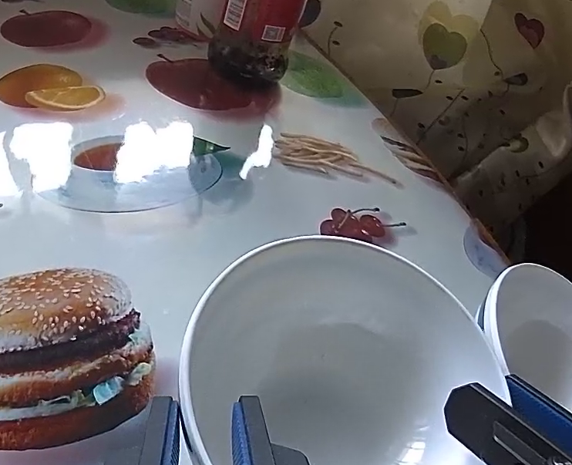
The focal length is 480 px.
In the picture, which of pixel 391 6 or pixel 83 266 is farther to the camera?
pixel 391 6

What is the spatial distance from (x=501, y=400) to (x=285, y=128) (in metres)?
0.255

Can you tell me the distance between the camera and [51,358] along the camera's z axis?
0.560ft

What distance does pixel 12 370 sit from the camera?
0.527ft

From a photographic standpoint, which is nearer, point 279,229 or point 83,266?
point 83,266

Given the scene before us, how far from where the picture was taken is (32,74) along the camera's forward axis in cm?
30.1

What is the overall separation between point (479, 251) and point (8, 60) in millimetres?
380

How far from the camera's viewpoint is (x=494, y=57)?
0.507m

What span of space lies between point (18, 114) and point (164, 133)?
0.321ft

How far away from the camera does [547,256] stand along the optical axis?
87.1 cm

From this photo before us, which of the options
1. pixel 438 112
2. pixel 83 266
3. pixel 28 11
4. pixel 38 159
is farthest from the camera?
pixel 438 112

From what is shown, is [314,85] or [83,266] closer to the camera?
[83,266]

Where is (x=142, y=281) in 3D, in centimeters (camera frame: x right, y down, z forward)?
(-6.7, 2.2, 21.2)

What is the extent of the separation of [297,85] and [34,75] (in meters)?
0.215

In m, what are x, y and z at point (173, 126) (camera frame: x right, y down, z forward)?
(-0.072, -0.071, 0.302)

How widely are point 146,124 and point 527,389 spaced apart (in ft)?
0.861

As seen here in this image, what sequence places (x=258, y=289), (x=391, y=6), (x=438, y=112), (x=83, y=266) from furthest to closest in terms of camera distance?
(x=438, y=112) → (x=391, y=6) → (x=83, y=266) → (x=258, y=289)

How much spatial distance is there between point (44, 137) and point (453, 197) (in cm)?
29.5

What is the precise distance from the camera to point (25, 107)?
10.69 inches

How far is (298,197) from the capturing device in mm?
292

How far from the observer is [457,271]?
0.976 ft

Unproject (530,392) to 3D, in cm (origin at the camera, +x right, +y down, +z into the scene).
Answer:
(8.9, 5.2, 14.4)

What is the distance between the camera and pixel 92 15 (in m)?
0.395
